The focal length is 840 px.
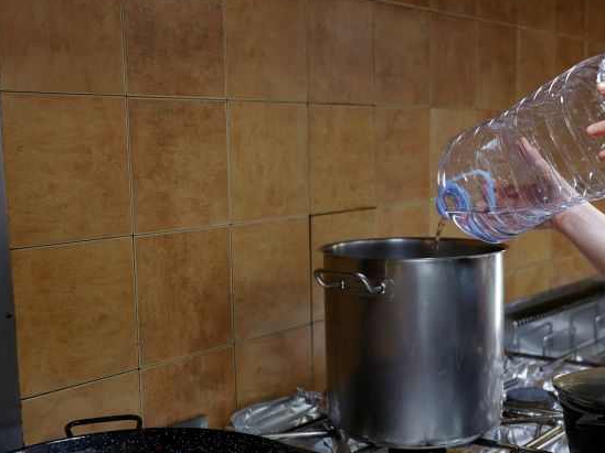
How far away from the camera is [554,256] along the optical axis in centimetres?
244

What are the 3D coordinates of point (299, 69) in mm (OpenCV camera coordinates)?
(-3, -299, 1631)

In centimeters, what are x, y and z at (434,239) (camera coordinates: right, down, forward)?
(22, 2, 139)

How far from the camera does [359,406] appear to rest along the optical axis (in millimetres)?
1213

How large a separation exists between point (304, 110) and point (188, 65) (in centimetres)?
29

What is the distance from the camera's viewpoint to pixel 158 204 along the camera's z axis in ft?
4.60

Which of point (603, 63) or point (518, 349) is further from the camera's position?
point (518, 349)

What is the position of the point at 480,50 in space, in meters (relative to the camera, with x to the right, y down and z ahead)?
(0.45, -0.44, 2.10)

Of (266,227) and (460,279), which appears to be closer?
(460,279)

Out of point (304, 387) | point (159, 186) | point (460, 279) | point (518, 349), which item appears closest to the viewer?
point (460, 279)

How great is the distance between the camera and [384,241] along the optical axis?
143 centimetres

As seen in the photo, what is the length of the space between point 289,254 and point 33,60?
0.60 m

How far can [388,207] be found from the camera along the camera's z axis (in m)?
1.88

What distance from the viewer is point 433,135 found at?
1977 millimetres

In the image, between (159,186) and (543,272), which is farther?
(543,272)

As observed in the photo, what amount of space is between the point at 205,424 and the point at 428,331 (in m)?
0.51

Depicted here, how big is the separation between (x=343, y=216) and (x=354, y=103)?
238 mm

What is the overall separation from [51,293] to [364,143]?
783mm

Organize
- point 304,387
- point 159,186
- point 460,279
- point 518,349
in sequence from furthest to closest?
1. point 518,349
2. point 304,387
3. point 159,186
4. point 460,279

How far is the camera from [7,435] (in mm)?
1213

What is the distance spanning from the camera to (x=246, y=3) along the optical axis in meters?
1.52

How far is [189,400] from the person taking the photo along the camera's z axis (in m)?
1.46

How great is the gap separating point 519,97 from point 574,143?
0.98 m
